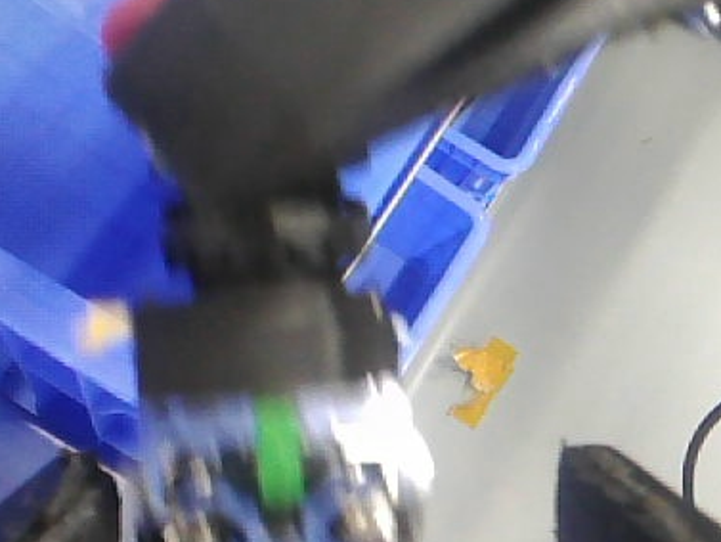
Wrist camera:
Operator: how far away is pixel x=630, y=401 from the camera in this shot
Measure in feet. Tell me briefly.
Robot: Roughly 4 ft.
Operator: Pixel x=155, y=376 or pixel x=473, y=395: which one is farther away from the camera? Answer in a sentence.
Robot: Pixel x=473, y=395 lies farther out.
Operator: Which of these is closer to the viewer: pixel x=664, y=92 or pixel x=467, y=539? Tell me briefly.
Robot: Pixel x=467, y=539, I think.
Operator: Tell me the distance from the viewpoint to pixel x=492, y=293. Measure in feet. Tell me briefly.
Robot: 4 ft from the camera.
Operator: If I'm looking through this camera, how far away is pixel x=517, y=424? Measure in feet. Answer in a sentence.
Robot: It's about 4 ft away.
